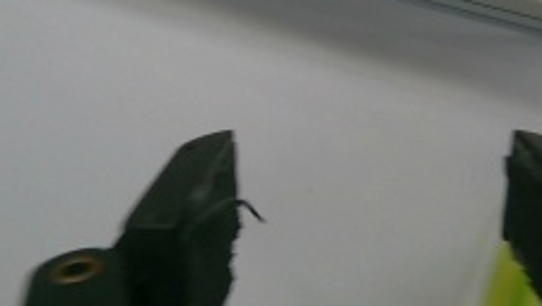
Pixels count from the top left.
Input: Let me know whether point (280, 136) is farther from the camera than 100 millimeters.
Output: yes
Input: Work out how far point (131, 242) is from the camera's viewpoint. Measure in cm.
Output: 7.1 centimeters
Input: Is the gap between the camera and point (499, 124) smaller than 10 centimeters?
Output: no
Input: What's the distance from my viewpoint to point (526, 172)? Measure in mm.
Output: 84 millimeters
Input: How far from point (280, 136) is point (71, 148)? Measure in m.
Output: 0.095 meters
